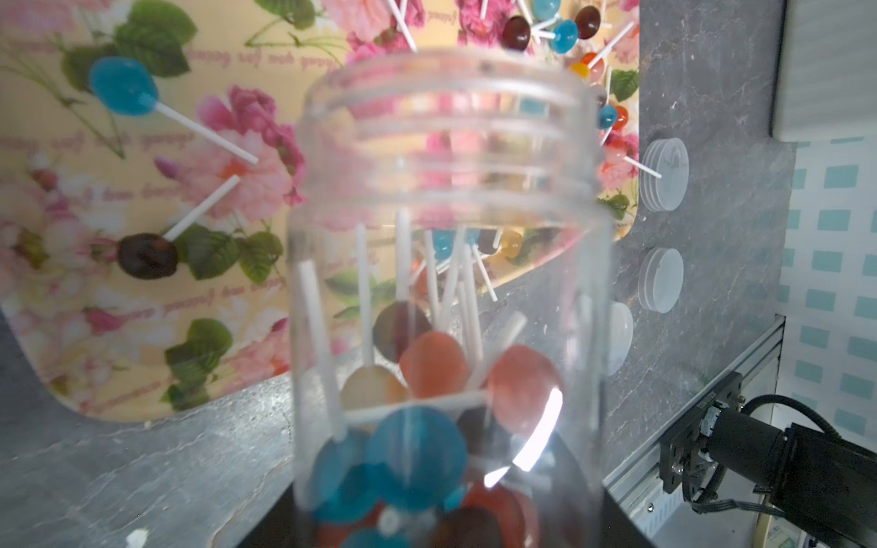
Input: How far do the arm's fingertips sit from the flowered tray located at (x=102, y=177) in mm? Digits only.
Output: 126
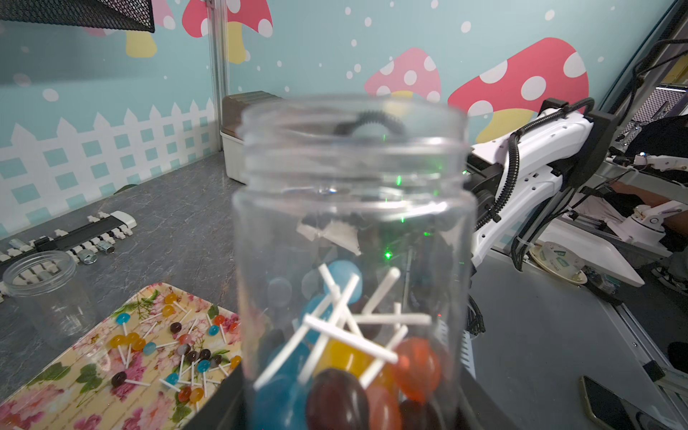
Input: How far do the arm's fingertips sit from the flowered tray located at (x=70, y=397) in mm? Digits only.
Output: 394
